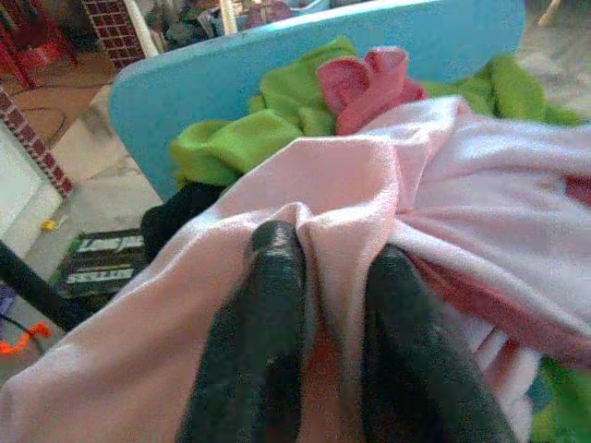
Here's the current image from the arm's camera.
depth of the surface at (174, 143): 20.6cm
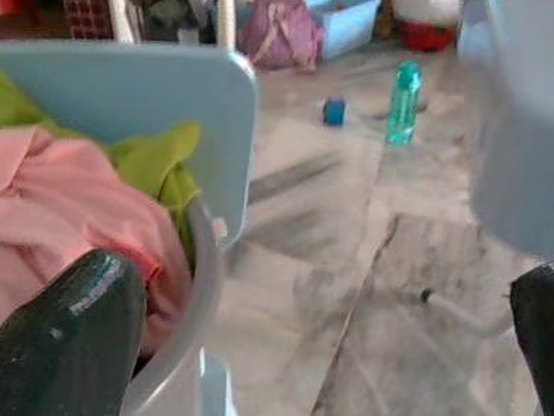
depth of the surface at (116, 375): 8.8cm
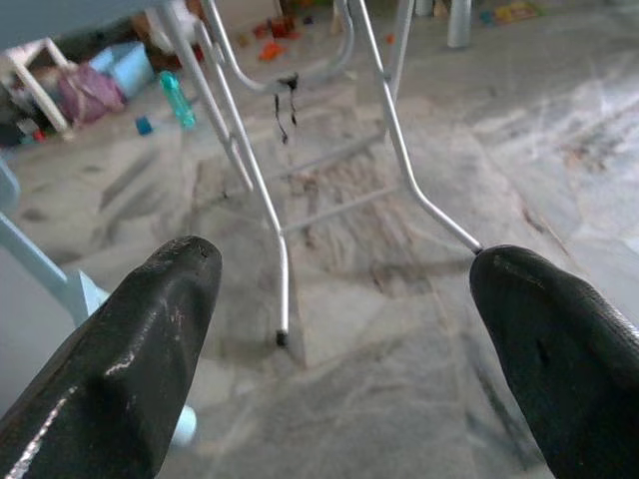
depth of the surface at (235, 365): 85.9cm
